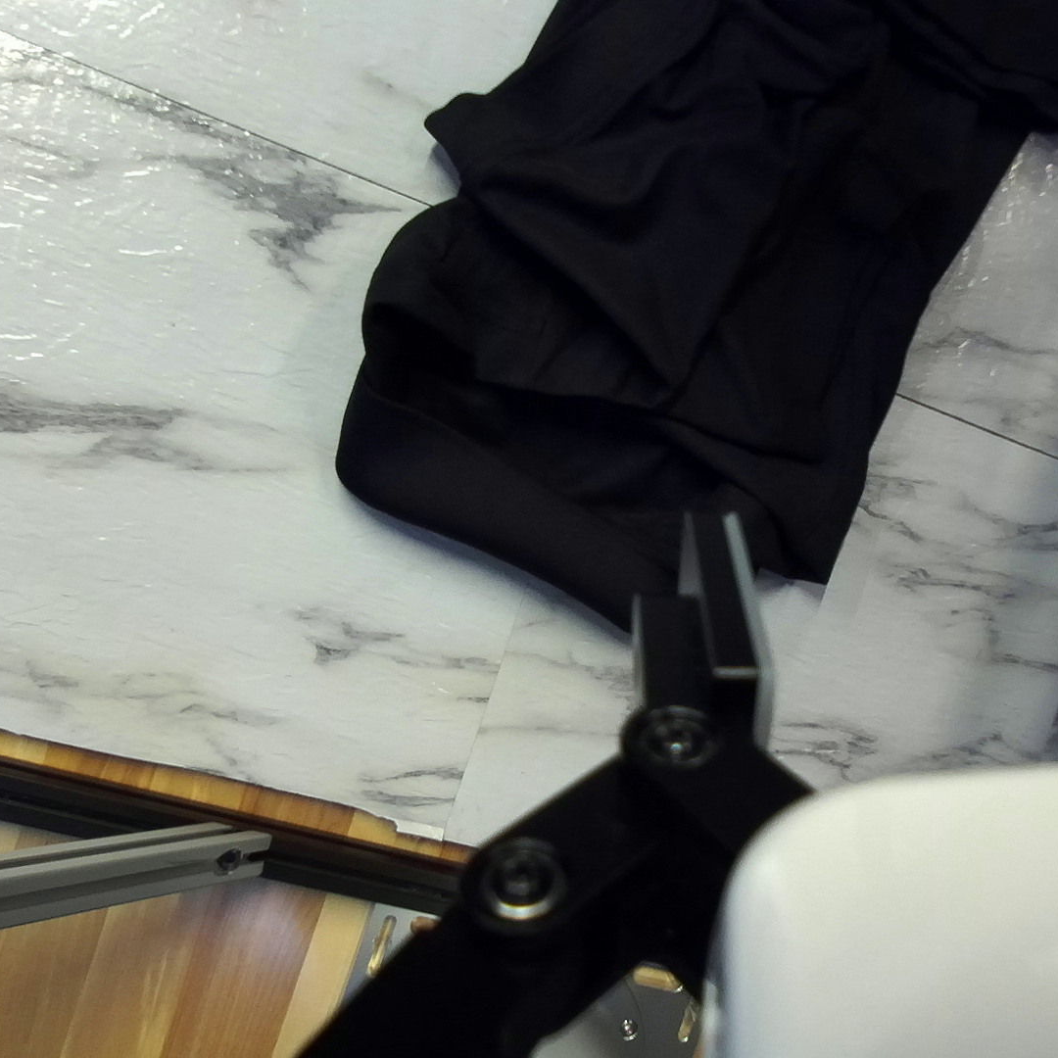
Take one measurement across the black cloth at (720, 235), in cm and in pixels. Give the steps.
Real span ≈ 24.1 cm
Endpoints: (447, 105), (913, 328)
Span in pixels = √((913 − 447)² + (328 − 105)²) = 517 px
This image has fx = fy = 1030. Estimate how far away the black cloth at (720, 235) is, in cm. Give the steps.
Distance from the camera = focal length × real span / span in pixels = 1030 × 24.1 / 517 = 48.0 cm
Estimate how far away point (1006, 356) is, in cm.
53.8
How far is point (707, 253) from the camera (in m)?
0.457
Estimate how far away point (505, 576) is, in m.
0.483
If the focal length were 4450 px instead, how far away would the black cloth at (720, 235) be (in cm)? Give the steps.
Distance from the camera = focal length × real span / span in pixels = 4450 × 24.1 / 517 = 207.4 cm
